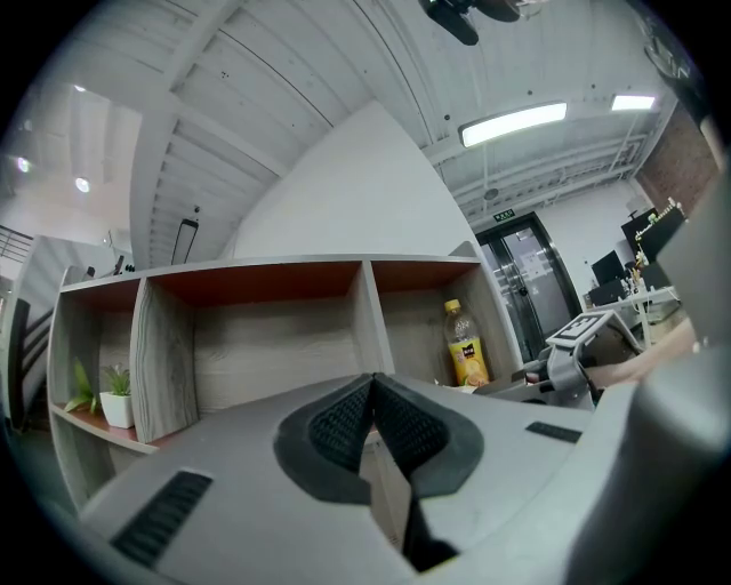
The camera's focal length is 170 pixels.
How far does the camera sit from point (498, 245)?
2.543 metres
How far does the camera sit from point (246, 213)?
1.718 metres
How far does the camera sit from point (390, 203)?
0.632 metres
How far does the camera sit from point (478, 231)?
2.562 metres
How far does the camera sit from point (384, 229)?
0.620 metres
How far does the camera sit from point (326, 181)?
0.916 metres
